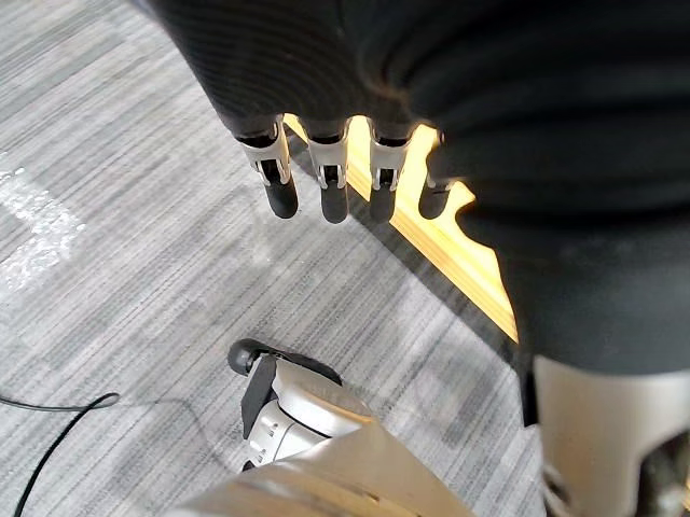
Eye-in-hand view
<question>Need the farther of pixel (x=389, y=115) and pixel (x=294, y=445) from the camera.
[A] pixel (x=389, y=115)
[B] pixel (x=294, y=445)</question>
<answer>[B] pixel (x=294, y=445)</answer>
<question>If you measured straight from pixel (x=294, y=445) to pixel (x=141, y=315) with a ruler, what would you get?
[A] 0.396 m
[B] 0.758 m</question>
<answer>[A] 0.396 m</answer>
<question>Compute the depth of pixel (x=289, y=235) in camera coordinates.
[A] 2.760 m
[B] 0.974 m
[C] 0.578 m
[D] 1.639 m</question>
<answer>[C] 0.578 m</answer>
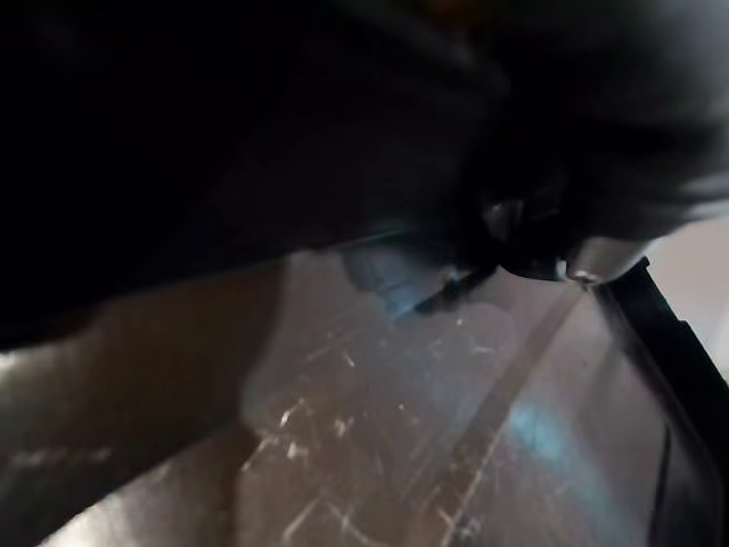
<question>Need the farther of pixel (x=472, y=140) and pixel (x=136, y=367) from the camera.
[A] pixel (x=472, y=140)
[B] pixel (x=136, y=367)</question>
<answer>[A] pixel (x=472, y=140)</answer>
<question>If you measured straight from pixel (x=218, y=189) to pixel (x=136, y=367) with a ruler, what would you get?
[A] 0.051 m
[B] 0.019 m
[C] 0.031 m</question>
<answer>[C] 0.031 m</answer>
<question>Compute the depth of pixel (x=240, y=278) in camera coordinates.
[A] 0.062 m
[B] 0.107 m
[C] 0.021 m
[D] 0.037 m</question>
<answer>[A] 0.062 m</answer>
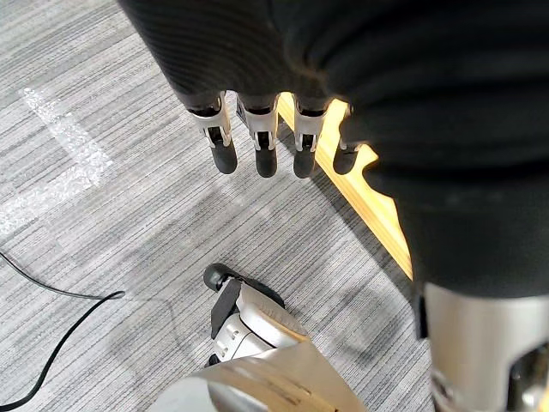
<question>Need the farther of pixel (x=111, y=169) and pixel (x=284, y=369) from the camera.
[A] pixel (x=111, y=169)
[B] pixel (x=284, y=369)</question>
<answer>[A] pixel (x=111, y=169)</answer>
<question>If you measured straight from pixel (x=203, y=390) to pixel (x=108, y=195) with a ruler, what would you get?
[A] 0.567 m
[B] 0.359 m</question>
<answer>[A] 0.567 m</answer>
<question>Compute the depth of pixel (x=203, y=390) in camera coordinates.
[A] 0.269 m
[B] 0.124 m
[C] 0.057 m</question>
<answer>[B] 0.124 m</answer>
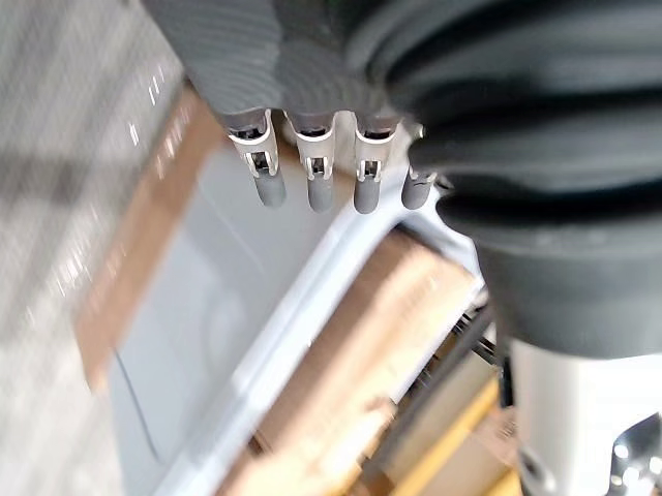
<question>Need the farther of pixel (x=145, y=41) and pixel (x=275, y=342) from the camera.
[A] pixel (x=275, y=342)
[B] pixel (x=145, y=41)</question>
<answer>[B] pixel (x=145, y=41)</answer>
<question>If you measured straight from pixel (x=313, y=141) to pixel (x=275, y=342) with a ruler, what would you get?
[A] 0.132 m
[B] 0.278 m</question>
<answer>[A] 0.132 m</answer>
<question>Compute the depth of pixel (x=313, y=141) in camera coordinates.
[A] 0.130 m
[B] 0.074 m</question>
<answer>[A] 0.130 m</answer>
